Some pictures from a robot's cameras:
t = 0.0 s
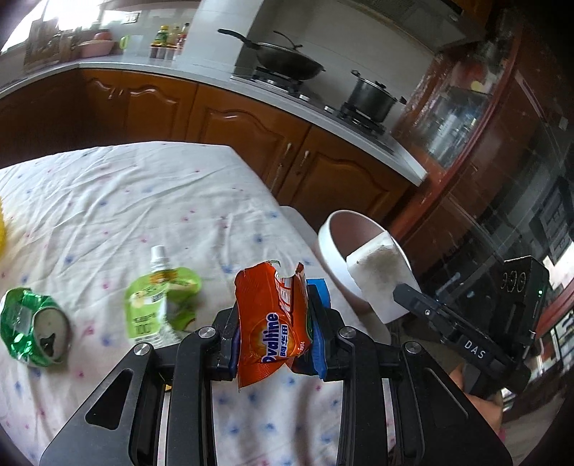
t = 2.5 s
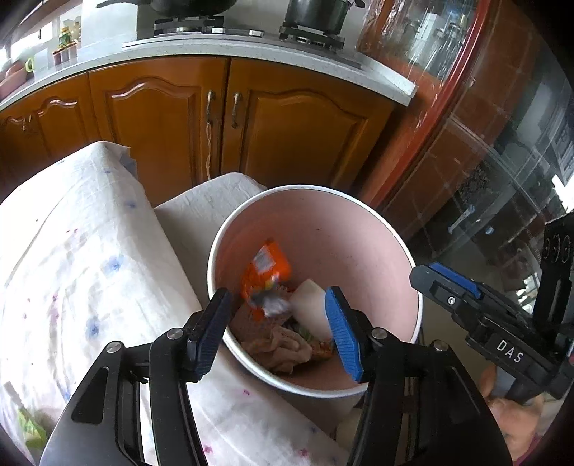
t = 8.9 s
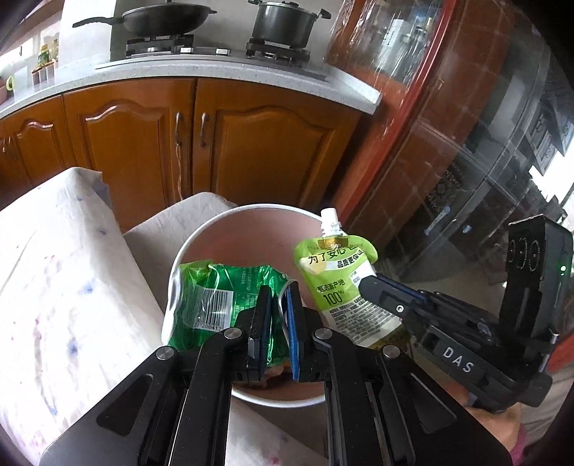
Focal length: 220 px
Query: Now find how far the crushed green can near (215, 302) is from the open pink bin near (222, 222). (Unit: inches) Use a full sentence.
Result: The open pink bin near (222, 222) and the crushed green can near (215, 302) are 4.5 inches apart.
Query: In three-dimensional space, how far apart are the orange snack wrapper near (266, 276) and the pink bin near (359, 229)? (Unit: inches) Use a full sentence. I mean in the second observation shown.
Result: Going straight from the orange snack wrapper near (266, 276) to the pink bin near (359, 229) covers 4.8 inches.
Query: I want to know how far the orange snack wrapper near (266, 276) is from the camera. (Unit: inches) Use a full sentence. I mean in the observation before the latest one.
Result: The orange snack wrapper near (266, 276) appears at a camera distance of 9.8 inches.
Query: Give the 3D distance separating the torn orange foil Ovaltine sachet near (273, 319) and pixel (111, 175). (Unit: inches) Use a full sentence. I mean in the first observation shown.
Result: The distance of the torn orange foil Ovaltine sachet near (273, 319) from pixel (111, 175) is about 13.7 inches.
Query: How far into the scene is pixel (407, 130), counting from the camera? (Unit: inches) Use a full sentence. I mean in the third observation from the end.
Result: Judging by eye, pixel (407, 130) is 38.0 inches from the camera.
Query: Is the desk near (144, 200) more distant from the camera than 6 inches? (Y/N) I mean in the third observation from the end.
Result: Y
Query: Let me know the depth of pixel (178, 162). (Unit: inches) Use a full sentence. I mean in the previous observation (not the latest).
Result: Seen from the camera, pixel (178, 162) lies at a depth of 25.2 inches.
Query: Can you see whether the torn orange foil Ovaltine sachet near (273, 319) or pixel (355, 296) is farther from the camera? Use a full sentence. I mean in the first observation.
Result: Ranking the torn orange foil Ovaltine sachet near (273, 319) and pixel (355, 296) by depth, the farther comes out as pixel (355, 296).
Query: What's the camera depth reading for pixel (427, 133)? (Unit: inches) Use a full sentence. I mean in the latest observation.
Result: The depth of pixel (427, 133) is 16.5 inches.
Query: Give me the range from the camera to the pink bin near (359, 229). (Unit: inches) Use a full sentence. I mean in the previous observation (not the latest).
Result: The camera sees the pink bin near (359, 229) at a depth of 9.8 inches.
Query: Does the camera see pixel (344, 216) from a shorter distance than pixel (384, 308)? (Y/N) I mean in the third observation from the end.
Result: N
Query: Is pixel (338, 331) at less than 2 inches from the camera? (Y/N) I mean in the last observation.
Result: N
